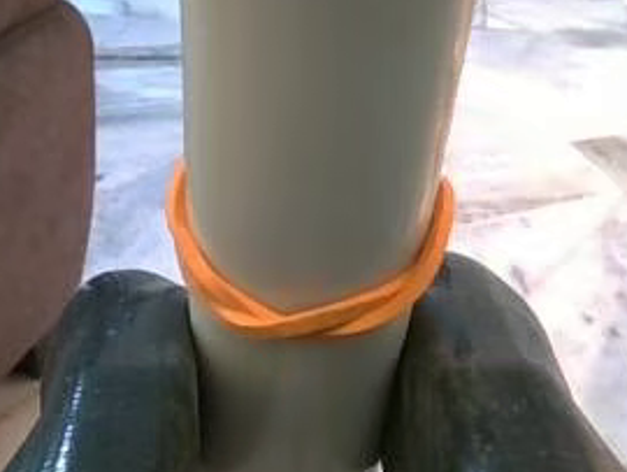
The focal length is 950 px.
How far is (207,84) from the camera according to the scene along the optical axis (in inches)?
2.68

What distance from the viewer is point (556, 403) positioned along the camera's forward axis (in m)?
0.071

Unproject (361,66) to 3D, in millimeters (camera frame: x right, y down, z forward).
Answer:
(3, -11, 63)

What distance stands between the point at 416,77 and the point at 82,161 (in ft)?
2.951

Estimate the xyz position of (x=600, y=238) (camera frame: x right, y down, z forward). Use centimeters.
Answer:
(40.2, 0.4, 139.1)

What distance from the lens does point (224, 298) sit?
0.250 ft

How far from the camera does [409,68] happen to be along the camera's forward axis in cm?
6.5

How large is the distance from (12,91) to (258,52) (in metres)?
0.802

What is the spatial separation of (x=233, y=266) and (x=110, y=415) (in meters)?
0.015

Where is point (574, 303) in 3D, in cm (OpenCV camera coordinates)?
(33.6, 8.8, 127.1)

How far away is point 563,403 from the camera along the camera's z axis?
0.234 feet

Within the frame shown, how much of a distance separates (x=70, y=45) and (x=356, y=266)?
2.786 ft

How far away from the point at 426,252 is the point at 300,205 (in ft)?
0.045

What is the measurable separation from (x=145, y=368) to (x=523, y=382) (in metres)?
0.029

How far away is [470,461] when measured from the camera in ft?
0.220

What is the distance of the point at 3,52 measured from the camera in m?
0.808

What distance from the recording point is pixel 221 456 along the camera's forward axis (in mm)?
90

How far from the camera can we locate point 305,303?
0.243ft
